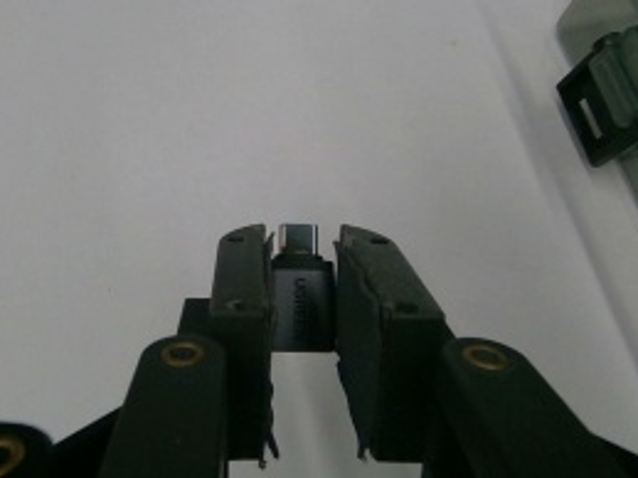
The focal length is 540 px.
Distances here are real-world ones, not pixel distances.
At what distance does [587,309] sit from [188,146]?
4.77 inches

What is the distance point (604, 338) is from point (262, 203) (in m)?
0.098

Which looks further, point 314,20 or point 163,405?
point 314,20

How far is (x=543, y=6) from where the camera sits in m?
0.186

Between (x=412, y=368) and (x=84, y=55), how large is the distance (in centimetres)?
15.4

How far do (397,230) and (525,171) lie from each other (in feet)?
0.140

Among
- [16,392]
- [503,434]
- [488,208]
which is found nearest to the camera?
[503,434]

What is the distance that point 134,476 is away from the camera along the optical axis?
0.047 m

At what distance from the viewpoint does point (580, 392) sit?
14.7 centimetres

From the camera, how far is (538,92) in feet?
0.574

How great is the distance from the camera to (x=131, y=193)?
0.155 m

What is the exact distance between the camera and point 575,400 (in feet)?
0.481

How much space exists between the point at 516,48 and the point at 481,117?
29 millimetres

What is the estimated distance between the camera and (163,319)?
0.473 ft

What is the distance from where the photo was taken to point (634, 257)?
0.524ft

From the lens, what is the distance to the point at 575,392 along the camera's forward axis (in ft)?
0.482

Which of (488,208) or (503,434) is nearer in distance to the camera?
(503,434)

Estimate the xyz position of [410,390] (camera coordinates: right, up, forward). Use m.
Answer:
(0.011, -0.020, 0.071)

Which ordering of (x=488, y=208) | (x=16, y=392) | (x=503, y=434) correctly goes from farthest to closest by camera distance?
(x=488, y=208) → (x=16, y=392) → (x=503, y=434)

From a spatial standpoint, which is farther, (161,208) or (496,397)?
(161,208)

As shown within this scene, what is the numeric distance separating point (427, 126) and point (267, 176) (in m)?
0.051

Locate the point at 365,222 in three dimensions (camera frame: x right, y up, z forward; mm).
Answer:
(13, 5, 157)

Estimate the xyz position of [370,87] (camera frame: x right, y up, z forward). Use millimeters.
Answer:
(16, 48, 171)
